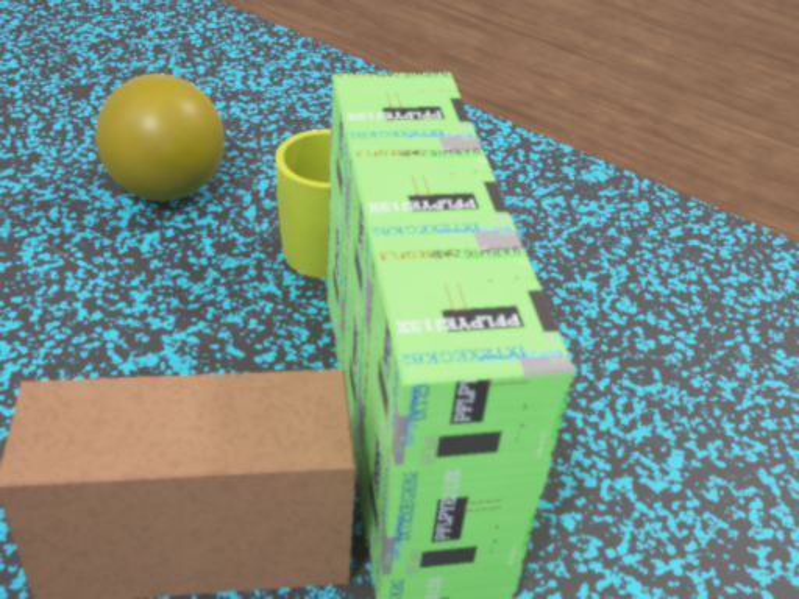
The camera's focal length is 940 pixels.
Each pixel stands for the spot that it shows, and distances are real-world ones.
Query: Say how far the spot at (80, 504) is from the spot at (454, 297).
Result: 12.5 cm
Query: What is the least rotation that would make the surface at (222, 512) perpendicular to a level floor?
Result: 0 deg
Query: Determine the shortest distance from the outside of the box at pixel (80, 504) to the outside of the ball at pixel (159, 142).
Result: 16.4 cm
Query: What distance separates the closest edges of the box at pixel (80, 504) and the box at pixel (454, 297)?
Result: 0.7 cm
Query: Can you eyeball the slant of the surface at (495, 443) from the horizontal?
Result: 90 deg
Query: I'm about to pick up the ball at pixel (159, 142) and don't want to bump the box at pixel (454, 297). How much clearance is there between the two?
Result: 8.6 cm
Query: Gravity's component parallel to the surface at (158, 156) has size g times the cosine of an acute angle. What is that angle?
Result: 15 deg
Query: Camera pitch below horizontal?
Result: 41 deg
